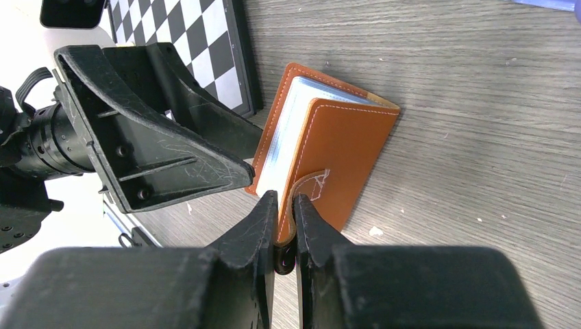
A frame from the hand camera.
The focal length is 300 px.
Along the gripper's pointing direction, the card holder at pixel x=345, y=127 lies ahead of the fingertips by 3.9 centimetres.
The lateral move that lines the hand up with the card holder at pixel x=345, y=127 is 3.3 centimetres right.
